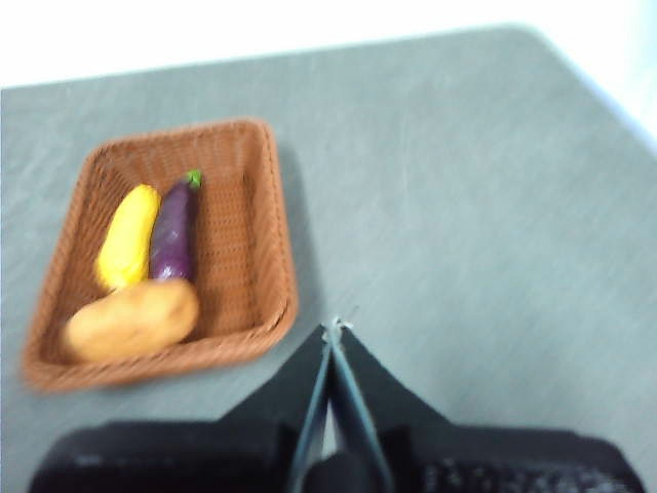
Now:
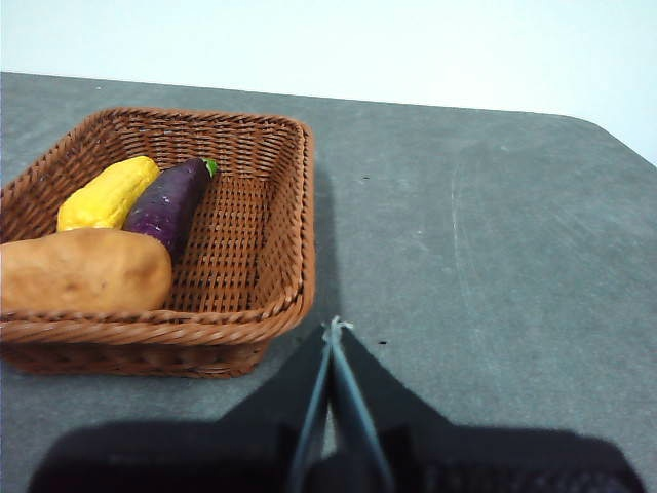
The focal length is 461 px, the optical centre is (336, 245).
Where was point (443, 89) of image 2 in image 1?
[388, 20]
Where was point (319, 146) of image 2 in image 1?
[282, 118]
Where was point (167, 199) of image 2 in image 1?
[176, 234]
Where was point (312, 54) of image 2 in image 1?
[256, 13]
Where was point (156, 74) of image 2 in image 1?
[115, 62]
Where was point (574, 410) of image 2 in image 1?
[490, 332]
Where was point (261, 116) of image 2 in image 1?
[227, 123]
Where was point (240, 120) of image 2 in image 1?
[210, 129]
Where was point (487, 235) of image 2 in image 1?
[431, 189]
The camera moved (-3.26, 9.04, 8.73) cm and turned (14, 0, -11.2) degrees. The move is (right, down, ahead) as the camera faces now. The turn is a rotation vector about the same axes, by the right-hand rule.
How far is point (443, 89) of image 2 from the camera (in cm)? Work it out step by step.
In image 1: (388, 20)
Lens distortion: small
With the camera's turn undone = (388, 20) rotated by (-14, 0, 11.2) degrees = (413, 159)
Parallax in y = 159 - 89 = 70 px
Pixels from centre = 159 - 245 = -86 px
Depth = (focal length * move down - pixels from centre * move ahead) / parallax = (461 * 9.04 - (-86) * 8.73) / 70 = (4167.44 - (-750.78)) / 70 = 4918.22 / 70 = 70.3 cm
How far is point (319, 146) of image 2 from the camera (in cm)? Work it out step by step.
In image 1: (282, 118)
Lens distortion: small
With the camera's turn undone = (282, 118) rotated by (-14, 0, 11.2) degrees = (298, 225)
Parallax in y = 225 - 146 = 79 px
Pixels from centre = 225 - 245 = -20 px
Depth = (focal length * move down - pixels from centre * move ahead) / parallax = (461 * 9.04 - (-20) * 8.73) / 79 = (4167.44 - (-174.6)) / 79 = 4342.04 / 79 = 55.0 cm
